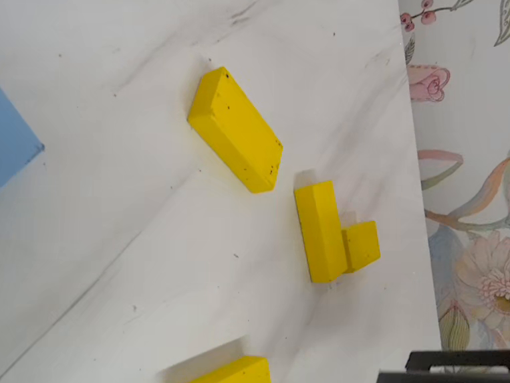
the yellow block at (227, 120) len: 0.063 meters
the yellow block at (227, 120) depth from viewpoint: 0.220 meters
